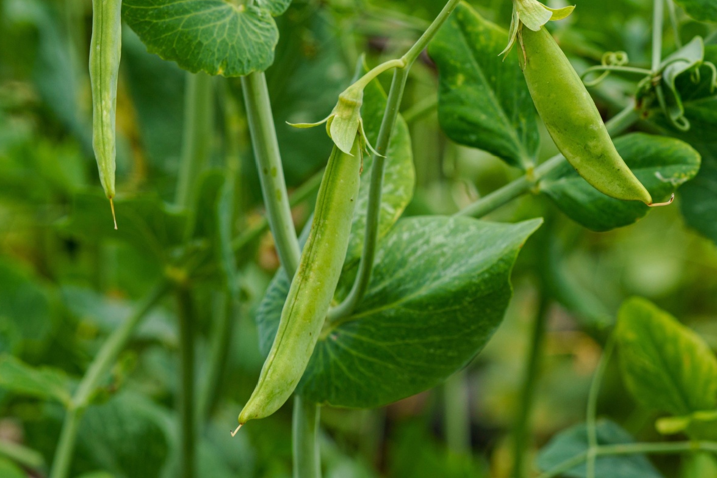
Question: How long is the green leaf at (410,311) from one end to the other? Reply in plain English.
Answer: The actual length of the green leaf at (410,311) is close to 82 millimeters.

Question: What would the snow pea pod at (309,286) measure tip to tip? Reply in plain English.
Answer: The estimated length of the snow pea pod at (309,286) is 75 millimeters.

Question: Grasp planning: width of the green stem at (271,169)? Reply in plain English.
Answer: The green stem at (271,169) has a width of 6 millimeters.

